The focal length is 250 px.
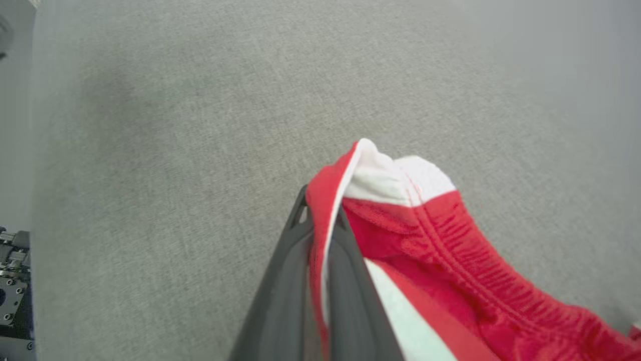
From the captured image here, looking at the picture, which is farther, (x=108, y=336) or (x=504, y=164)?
(x=504, y=164)

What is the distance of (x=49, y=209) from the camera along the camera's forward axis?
0.449 ft

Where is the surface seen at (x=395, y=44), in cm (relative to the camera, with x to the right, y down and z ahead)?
(7.6, -12.8, 23.6)

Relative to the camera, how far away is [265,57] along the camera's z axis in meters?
0.198

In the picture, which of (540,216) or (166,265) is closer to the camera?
(166,265)

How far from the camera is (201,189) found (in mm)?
145

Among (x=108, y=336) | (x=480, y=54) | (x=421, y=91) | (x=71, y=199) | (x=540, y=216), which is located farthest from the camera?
(x=480, y=54)

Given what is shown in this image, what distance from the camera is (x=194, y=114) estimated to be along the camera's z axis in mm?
166

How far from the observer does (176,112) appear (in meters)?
0.167

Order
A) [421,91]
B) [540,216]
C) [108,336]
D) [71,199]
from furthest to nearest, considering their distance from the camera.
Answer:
[421,91], [540,216], [71,199], [108,336]

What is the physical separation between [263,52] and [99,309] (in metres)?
0.199

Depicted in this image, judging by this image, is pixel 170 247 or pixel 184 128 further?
pixel 184 128

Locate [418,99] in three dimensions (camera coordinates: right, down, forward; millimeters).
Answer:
(83, -64, 201)

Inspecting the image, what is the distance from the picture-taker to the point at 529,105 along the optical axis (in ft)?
0.766

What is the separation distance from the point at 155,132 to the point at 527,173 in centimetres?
27.2

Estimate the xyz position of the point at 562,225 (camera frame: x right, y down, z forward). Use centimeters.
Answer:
(17.4, 3.5, 16.6)

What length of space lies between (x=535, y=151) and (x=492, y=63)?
0.114m

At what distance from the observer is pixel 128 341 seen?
0.113 meters

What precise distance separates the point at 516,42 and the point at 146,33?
397 mm

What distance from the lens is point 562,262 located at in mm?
151

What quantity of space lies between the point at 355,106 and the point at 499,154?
0.388 feet

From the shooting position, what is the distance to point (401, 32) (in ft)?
0.816
